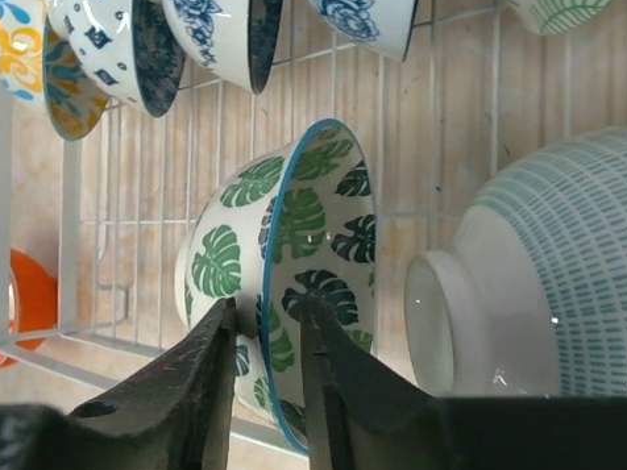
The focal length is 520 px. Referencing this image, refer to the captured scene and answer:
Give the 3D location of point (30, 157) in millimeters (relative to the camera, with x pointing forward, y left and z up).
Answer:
(530, 300, 83)

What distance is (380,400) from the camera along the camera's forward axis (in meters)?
0.081

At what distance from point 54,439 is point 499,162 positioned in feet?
0.824

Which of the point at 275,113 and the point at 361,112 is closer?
the point at 361,112

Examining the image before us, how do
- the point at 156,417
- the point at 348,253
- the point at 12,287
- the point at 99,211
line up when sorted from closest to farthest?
1. the point at 156,417
2. the point at 348,253
3. the point at 12,287
4. the point at 99,211

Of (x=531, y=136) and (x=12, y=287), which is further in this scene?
(x=12, y=287)

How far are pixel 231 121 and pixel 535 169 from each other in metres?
0.252

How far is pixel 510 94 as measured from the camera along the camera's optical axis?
0.833ft

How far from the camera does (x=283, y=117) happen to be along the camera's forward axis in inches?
13.16

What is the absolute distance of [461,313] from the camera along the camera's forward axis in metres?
0.140

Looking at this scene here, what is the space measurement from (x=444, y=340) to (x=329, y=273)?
0.106 metres

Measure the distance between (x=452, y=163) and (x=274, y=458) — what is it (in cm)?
21.8

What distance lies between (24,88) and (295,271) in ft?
0.636

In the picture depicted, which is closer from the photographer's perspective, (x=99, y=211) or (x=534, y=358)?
(x=534, y=358)

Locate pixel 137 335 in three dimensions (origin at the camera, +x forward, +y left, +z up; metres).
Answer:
(0.418, 0.145, -0.083)

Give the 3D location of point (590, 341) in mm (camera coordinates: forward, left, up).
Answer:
(117, -61, -24)

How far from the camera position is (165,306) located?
40.2 centimetres

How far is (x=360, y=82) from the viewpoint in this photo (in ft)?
0.990

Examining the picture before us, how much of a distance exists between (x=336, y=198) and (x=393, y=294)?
0.079 meters

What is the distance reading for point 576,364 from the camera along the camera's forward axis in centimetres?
11.9

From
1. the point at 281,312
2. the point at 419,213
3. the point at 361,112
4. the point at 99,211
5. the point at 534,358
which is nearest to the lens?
the point at 534,358

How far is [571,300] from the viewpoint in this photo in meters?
0.120

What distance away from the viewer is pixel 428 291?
0.148 m
